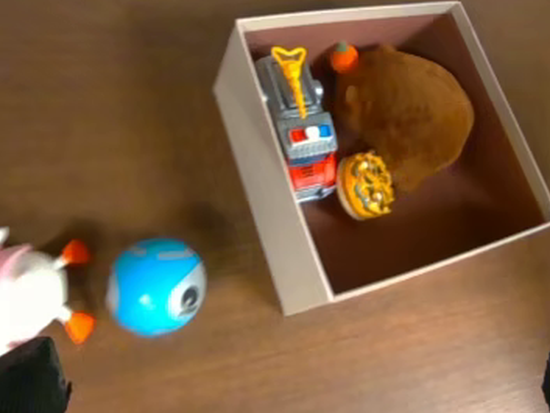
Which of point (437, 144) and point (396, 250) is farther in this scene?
point (396, 250)

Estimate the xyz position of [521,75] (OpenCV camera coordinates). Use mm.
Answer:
(262, -139, 514)

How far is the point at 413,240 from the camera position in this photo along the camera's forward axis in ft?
1.361

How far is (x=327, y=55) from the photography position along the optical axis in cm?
40.3

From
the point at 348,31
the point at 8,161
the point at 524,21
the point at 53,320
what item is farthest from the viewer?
the point at 524,21

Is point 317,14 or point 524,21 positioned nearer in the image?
point 317,14

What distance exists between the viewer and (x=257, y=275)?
37.7 centimetres

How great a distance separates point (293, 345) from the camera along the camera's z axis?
369 millimetres

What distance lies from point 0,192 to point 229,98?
0.168 meters

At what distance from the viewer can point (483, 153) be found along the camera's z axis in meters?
0.408

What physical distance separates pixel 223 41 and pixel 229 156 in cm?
10.7

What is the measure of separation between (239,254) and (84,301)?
0.353 ft

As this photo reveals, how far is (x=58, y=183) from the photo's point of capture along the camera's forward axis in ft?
1.184

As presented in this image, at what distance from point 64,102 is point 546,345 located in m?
0.437

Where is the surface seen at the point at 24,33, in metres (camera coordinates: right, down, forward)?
(-0.188, -0.131, 0.387)

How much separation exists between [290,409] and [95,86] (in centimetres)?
27.5

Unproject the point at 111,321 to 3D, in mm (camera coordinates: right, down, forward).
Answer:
(-106, 75, 343)

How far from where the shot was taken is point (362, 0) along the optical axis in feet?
1.596

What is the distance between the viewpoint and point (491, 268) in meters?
0.432

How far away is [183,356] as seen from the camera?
1.141ft

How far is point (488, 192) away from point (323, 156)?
0.525 feet

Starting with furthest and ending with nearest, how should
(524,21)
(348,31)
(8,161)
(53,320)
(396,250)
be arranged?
(524,21) → (396,250) → (348,31) → (8,161) → (53,320)
